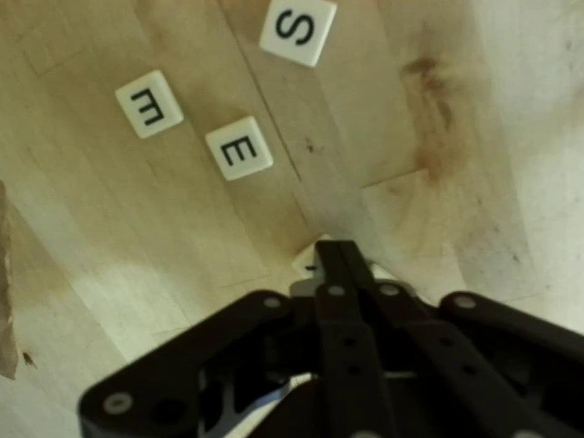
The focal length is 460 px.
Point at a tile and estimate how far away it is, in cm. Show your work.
Position in the image: (146, 98)
Edges: (136, 79), (162, 130)
Size in the image = √((162 - 136)² + (130 - 79)²) = 57 px
True size ≈ 1.9 cm
Depth = focal length · true size / size in the image = 460 · 1.9 / 57 = 15.3 cm
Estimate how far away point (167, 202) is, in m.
0.181
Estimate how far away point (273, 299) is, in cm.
12.0
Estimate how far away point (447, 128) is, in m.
0.145
